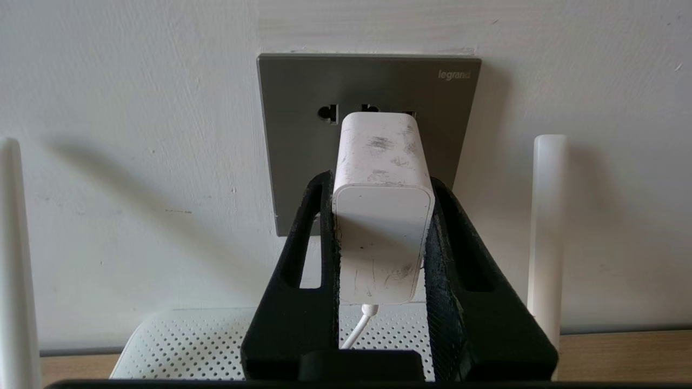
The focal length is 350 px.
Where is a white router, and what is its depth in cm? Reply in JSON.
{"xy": [188, 345], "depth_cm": 19.3}
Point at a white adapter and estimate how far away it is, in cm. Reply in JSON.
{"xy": [381, 215], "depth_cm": 10.4}
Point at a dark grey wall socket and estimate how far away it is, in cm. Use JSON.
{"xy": [302, 134], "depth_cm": 15.1}
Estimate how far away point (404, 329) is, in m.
0.19
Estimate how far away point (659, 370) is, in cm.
21.6
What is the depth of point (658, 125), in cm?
17.6
